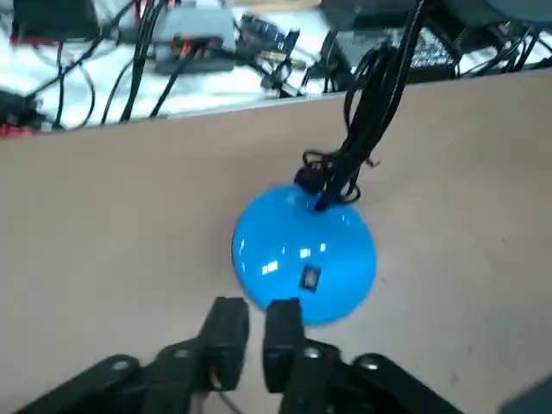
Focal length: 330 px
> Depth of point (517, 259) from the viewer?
Around 37.5 cm
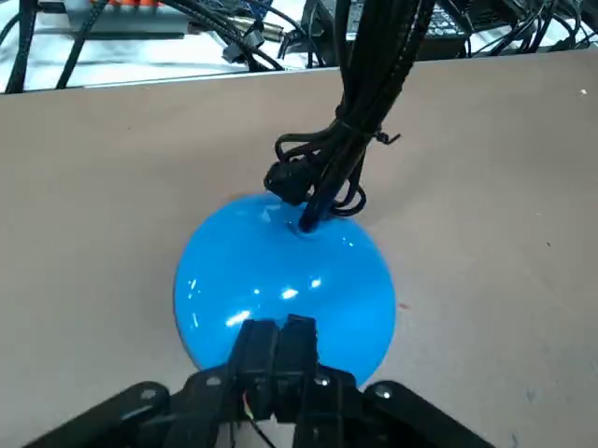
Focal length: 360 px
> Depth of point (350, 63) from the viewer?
Around 13.5 cm
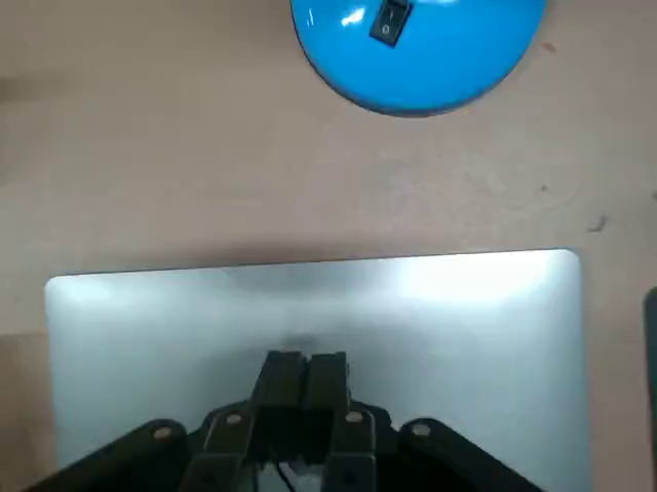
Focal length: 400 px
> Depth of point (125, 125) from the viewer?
Around 23.5 cm
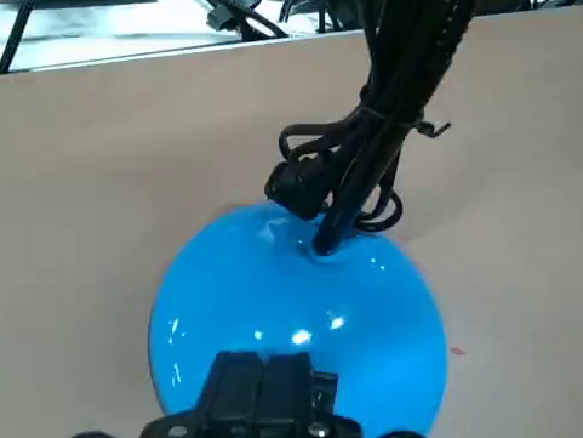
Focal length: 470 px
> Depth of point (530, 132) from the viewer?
Around 33.9 cm
